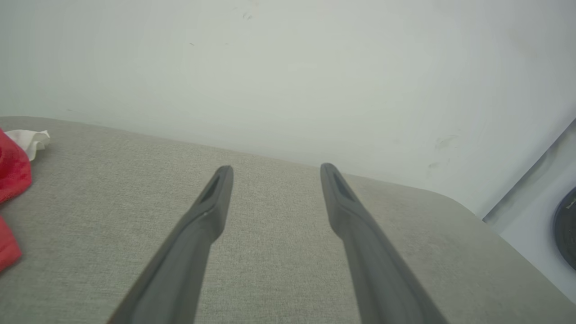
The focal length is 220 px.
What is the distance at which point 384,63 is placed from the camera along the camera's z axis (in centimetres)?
59.0

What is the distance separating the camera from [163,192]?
28.7 cm

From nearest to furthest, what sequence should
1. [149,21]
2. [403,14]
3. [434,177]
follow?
1. [149,21]
2. [403,14]
3. [434,177]

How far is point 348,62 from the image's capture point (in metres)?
0.57

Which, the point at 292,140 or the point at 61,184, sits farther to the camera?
the point at 292,140

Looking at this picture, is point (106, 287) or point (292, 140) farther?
point (292, 140)

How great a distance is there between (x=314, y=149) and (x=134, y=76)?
50.4 centimetres

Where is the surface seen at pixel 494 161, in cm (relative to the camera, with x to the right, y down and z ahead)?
(82.6, 2.6, 84.2)

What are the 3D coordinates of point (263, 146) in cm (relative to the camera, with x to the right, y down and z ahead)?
(-6.6, -2.7, 65.1)

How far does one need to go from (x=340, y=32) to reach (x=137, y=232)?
570 millimetres

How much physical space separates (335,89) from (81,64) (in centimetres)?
61.2

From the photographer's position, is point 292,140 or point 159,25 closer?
point 159,25

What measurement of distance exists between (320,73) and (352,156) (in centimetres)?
29.3

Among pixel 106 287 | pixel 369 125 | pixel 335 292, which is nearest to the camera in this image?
pixel 106 287

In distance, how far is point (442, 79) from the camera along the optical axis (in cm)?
64.1

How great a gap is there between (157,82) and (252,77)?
0.23m

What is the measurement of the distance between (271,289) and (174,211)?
145 mm

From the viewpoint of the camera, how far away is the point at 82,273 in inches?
7.07

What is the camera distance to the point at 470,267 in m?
0.35

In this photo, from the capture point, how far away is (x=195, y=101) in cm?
56.0

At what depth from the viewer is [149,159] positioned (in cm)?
34.0

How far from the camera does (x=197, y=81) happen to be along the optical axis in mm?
538

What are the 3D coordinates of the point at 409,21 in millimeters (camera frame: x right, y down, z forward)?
(315, -341, 550)
